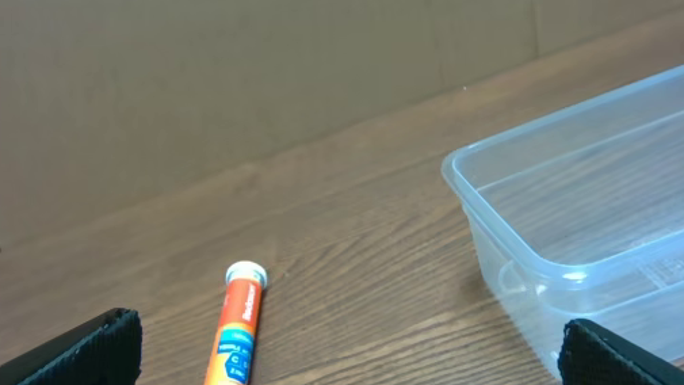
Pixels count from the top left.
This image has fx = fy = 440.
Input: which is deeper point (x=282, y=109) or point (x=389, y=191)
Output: Point (x=282, y=109).
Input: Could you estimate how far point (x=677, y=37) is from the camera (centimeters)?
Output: 55.4cm.
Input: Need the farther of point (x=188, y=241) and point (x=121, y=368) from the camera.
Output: Point (x=188, y=241).
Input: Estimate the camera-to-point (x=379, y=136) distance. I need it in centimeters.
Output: 57.1cm.
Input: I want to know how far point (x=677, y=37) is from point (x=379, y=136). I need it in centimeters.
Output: 41.0cm.
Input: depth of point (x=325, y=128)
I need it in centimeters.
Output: 62.2cm.
